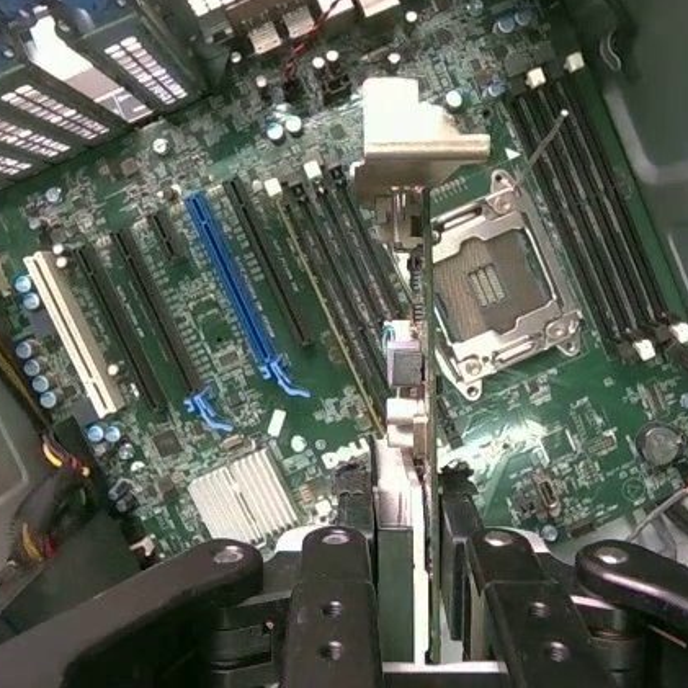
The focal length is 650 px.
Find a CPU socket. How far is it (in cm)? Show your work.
Location: (504, 296)
Edge pixels: (456, 210), (521, 359)
Size in pixels = √((521 - 456)² + (359 - 210)²) = 163 px
Actual size ≈ 8.3 cm
Depth = focal length · actual size / size in pixels = 650 · 8.3 / 163 = 33.1 cm
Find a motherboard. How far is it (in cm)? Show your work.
Location: (206, 286)
Edge pixels: (85, 436), (631, 180)
Size in pixels = √((631 - 85)² + (436 - 180)²) = 603 px
Actual size ≈ 30.5 cm
Depth = focal length · actual size / size in pixels = 650 · 30.5 / 603 = 32.9 cm
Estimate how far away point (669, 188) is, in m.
0.30
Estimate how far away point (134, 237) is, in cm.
32.1
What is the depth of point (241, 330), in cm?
32.5
